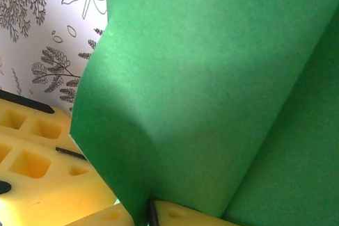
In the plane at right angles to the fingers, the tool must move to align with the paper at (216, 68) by 1.6 centimeters to the right and 5.4 centimeters up.
